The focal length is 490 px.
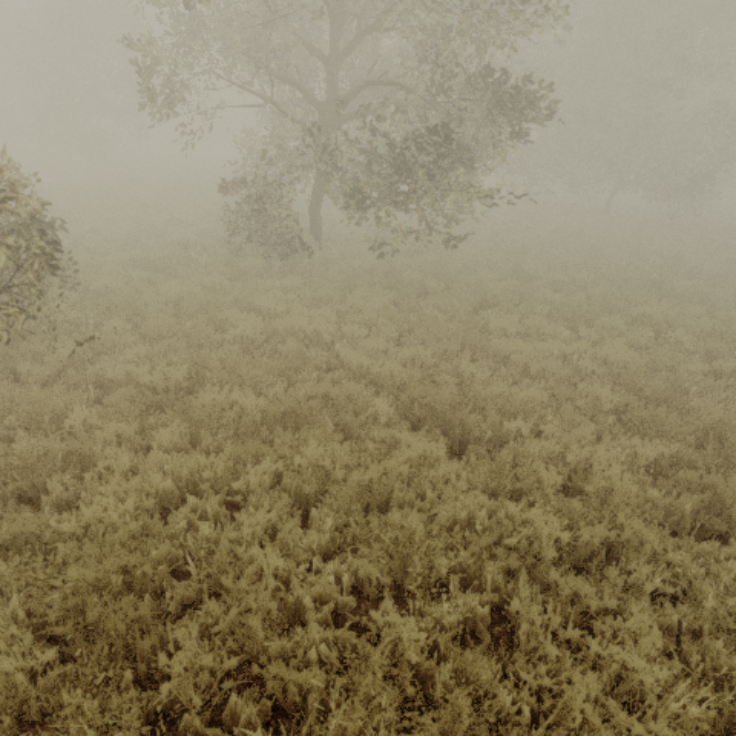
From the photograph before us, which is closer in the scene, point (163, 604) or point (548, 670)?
point (548, 670)

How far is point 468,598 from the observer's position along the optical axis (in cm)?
403

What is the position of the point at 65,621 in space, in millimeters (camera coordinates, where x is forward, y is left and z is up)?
(3540, 2369, -1986)

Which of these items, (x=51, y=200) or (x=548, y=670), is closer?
(x=548, y=670)

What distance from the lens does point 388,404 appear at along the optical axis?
7090 millimetres

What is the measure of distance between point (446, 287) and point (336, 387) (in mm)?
7469

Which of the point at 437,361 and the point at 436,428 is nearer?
the point at 436,428

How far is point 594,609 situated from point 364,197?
32.4 feet

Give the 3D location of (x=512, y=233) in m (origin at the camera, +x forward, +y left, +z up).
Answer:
(22.09, -6.13, 5.67)

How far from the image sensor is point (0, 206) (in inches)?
234

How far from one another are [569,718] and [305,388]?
509 cm

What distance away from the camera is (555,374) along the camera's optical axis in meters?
8.39

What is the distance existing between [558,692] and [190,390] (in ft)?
19.0

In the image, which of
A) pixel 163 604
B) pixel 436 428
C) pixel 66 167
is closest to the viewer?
pixel 163 604

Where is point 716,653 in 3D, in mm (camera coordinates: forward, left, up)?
(3946, -2741, -2275)

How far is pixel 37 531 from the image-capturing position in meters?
4.10

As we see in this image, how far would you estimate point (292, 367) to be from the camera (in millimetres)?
7946

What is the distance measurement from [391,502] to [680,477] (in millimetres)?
3564

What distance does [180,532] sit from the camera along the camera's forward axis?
15.0 feet

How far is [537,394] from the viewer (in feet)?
24.0

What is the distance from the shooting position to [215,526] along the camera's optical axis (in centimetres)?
492

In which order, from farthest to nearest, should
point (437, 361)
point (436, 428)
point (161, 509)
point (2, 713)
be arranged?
point (437, 361) > point (436, 428) > point (161, 509) > point (2, 713)

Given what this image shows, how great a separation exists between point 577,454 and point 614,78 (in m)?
27.8
